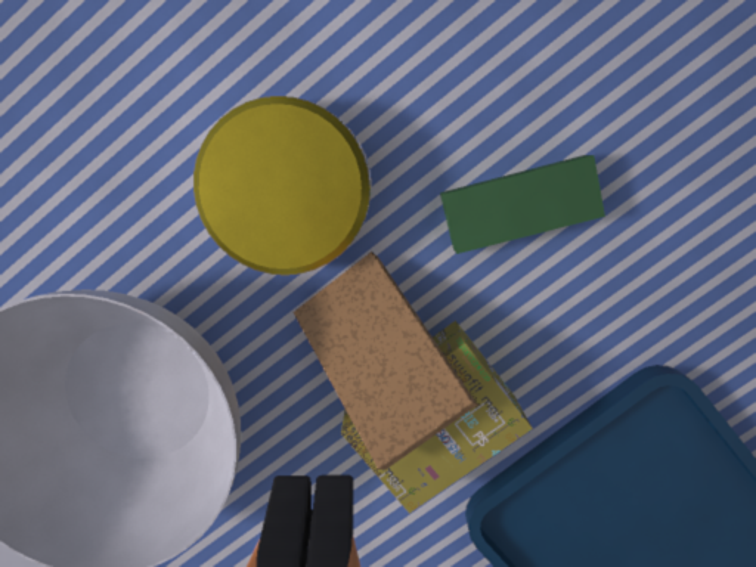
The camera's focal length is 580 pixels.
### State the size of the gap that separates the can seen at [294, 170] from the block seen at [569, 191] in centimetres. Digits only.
3.6

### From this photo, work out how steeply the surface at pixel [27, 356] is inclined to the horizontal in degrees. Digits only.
54

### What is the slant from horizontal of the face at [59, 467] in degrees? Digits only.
52

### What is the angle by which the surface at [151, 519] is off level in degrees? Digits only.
63

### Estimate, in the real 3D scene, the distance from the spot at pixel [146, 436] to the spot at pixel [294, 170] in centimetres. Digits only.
18.0

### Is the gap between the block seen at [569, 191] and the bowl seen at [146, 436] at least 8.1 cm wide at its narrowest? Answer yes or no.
yes

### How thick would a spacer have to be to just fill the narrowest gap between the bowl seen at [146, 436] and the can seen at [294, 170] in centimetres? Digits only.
3.8

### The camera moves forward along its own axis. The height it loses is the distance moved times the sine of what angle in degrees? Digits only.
78

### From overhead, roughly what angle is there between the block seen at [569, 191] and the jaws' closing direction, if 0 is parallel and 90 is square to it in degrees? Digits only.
15

